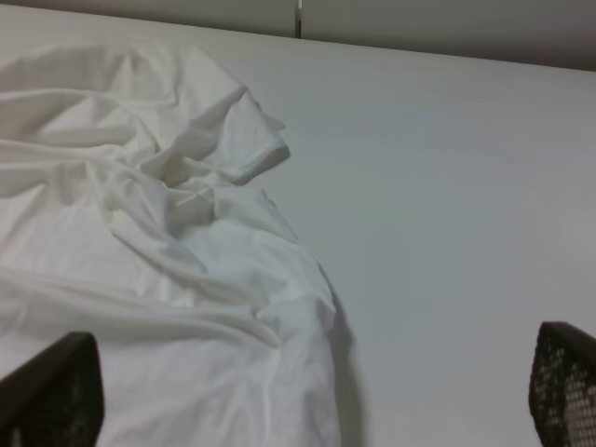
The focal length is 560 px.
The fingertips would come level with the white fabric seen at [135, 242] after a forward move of 31.4 centimeters.
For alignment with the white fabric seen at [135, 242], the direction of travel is left.
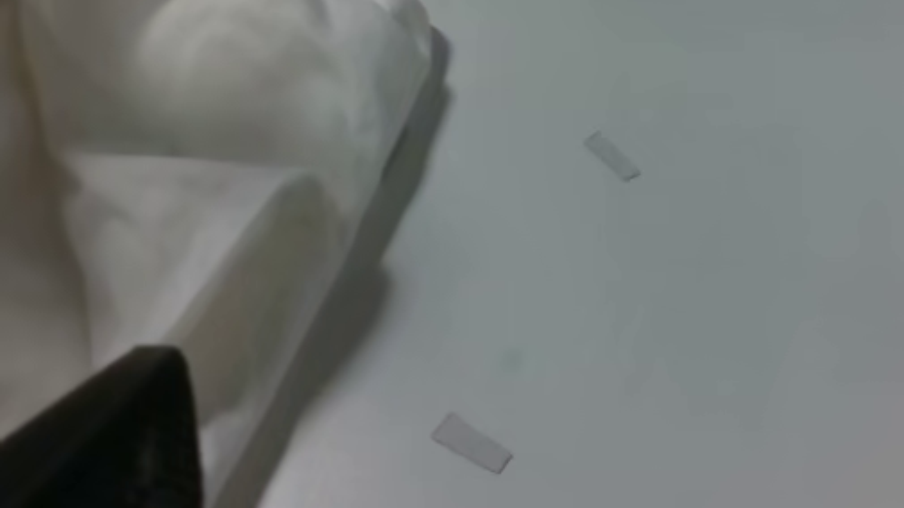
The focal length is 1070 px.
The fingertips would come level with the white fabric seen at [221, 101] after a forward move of 31.4 centimeters.
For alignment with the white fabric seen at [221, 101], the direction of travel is left.
